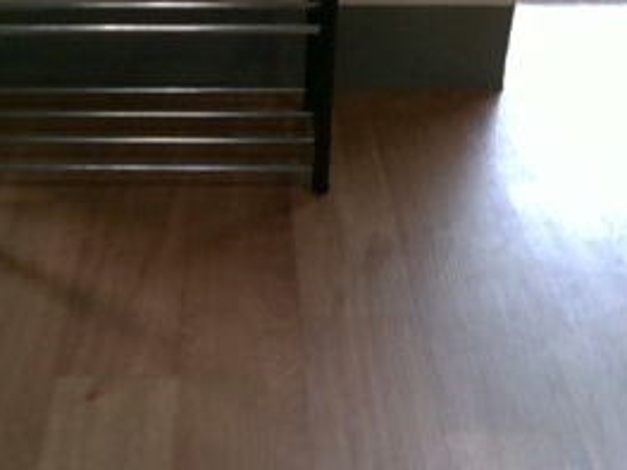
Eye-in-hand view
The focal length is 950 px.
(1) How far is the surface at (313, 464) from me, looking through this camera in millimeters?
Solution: 763 millimetres
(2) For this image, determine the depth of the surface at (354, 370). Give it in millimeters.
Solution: 851 millimetres
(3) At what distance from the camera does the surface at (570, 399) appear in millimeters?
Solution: 836 millimetres
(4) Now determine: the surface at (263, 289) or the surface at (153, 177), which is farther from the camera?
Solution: the surface at (153, 177)
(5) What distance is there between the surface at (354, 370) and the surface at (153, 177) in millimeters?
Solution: 388 millimetres
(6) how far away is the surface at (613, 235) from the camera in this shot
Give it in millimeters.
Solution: 1042 millimetres
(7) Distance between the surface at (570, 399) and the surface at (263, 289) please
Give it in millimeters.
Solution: 298 millimetres
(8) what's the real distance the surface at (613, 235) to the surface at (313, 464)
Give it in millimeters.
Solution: 460 millimetres
